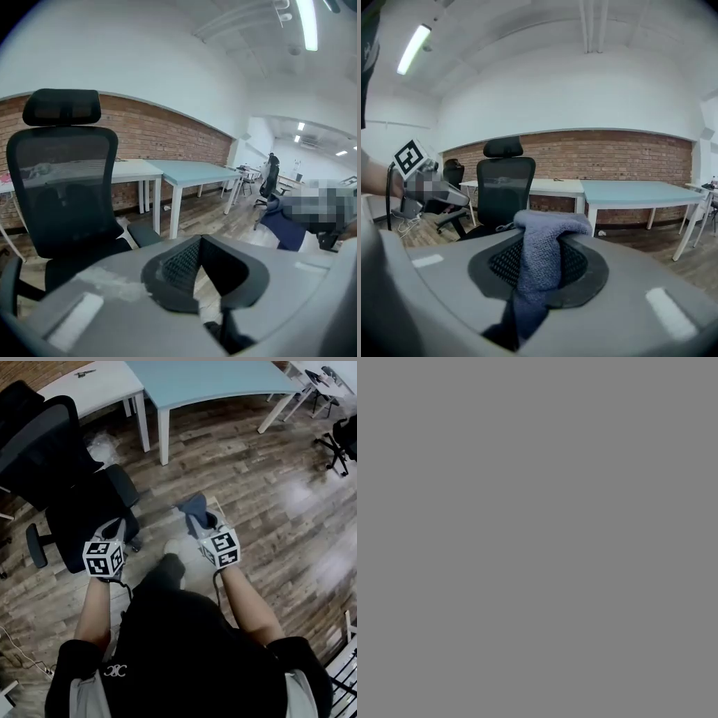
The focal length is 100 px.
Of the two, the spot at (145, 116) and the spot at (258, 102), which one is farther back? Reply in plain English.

Between the spot at (145, 116) and the spot at (258, 102), the greater distance from the camera belongs to the spot at (258, 102).

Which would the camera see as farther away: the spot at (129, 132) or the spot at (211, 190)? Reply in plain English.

Out of the spot at (129, 132) and the spot at (211, 190), the one further from the camera is the spot at (211, 190).

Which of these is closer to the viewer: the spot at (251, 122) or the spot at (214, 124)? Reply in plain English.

For the spot at (251, 122) versus the spot at (214, 124), closer to the camera is the spot at (214, 124).

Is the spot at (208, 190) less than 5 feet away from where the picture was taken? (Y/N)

N

